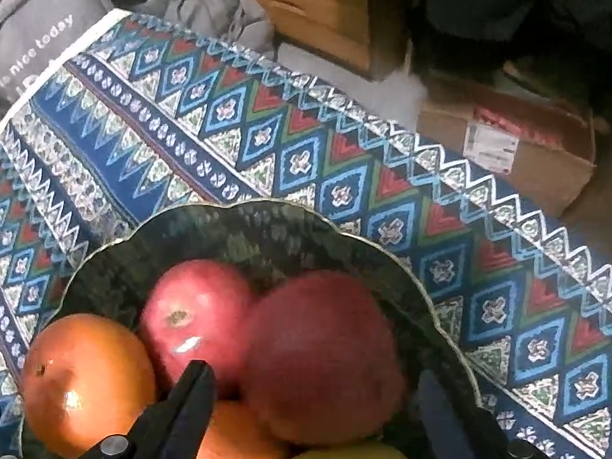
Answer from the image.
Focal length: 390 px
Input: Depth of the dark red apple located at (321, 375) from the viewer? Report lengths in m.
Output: 0.142 m.
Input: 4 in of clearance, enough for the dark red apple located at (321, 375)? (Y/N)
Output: Y.
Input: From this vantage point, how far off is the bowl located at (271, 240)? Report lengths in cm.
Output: 19.8 cm.
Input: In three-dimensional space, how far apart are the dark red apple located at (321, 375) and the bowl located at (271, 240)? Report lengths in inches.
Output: 3.2 in.
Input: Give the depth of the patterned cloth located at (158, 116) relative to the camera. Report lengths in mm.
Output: 274 mm.
